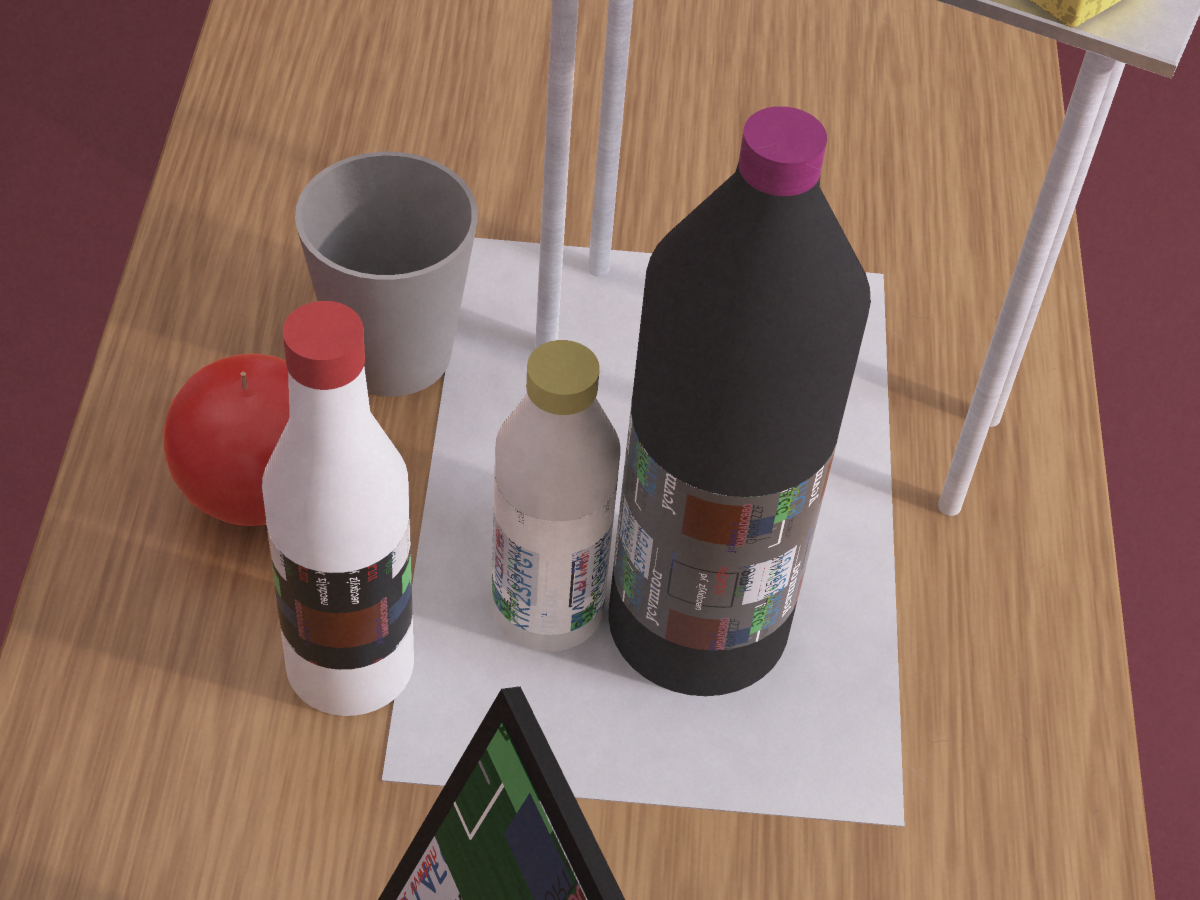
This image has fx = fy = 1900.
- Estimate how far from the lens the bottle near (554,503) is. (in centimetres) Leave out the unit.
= 81.3
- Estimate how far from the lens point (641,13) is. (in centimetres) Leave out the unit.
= 120.7
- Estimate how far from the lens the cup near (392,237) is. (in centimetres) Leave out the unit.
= 99.8
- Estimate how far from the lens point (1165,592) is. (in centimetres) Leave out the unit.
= 177.3
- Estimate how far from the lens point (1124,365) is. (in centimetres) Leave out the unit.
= 194.9
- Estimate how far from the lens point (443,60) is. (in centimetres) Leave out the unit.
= 116.8
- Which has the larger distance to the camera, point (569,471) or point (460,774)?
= point (569,471)
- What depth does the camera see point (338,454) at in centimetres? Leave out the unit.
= 74.8
